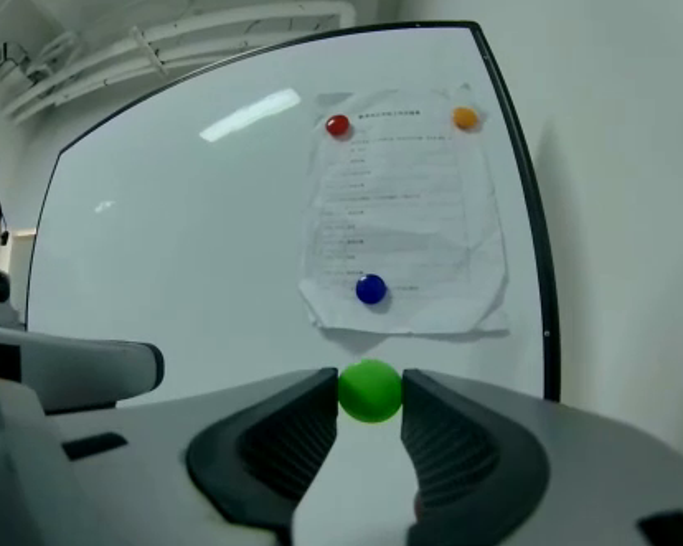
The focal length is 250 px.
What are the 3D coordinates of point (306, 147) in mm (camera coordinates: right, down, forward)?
(-46, -154, 286)

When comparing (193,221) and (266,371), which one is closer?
(266,371)

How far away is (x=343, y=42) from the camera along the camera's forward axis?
0.995 ft

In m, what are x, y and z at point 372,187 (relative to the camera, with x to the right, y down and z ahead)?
(0.032, -0.093, 0.259)

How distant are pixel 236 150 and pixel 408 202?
244 millimetres

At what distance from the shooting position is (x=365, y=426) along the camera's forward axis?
233 mm

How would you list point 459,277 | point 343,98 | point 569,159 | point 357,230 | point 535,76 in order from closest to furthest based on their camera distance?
1. point 459,277
2. point 357,230
3. point 343,98
4. point 569,159
5. point 535,76

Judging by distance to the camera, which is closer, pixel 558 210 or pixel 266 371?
pixel 266 371

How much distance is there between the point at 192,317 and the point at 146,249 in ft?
0.468

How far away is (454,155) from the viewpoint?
242 mm

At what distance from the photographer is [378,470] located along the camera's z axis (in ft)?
0.733

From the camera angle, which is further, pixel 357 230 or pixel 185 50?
pixel 185 50

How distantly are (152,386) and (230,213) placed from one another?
0.785 feet

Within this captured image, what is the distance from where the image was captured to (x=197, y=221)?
30.9 cm

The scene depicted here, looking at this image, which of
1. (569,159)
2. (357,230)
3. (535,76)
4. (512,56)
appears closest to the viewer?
(357,230)

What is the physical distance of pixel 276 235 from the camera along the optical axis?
27.9cm

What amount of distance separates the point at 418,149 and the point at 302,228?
0.159m

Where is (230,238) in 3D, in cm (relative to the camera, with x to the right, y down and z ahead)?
(-13.7, -4.1, 29.3)

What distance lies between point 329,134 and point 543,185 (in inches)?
16.61

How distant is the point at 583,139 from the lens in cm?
26.6

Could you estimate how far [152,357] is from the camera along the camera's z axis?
10.5cm

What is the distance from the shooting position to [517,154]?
22.5 centimetres

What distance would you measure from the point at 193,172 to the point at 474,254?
0.385m
